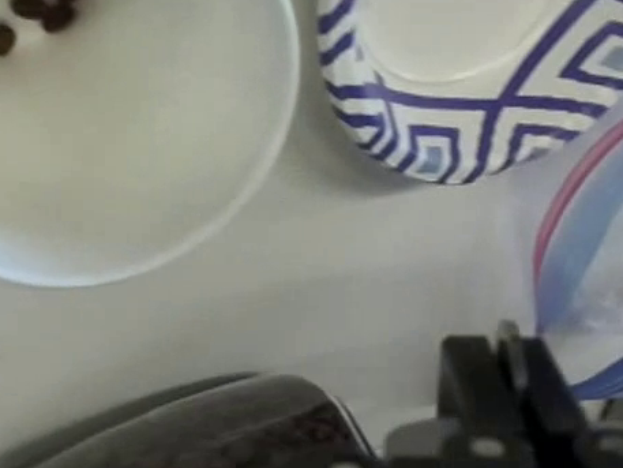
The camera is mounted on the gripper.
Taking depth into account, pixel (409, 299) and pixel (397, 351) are 2.9cm apart.
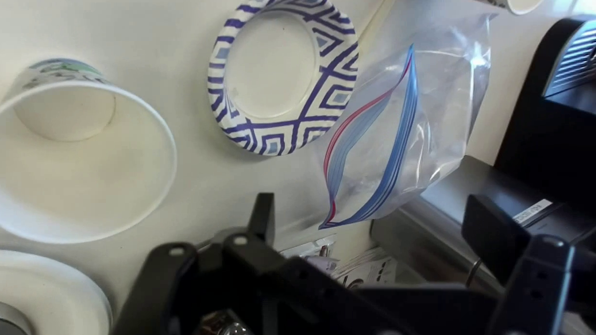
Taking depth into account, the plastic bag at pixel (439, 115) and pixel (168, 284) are 36.0cm apart.
